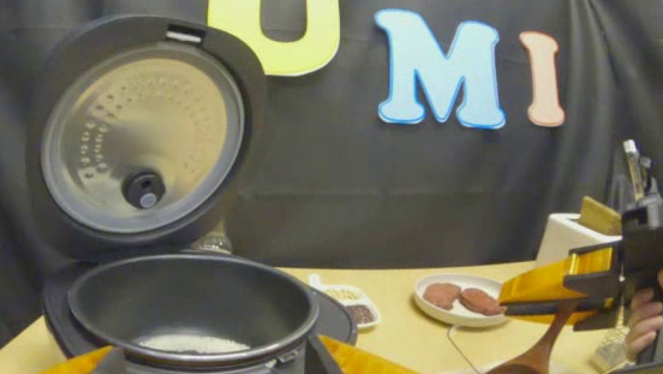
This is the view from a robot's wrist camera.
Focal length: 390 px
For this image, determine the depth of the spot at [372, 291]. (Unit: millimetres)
768
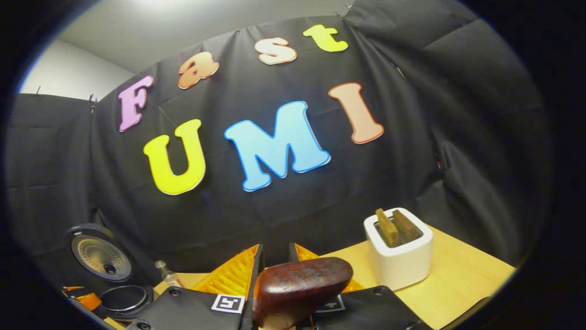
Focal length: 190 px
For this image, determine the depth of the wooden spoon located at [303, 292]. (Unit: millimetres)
46
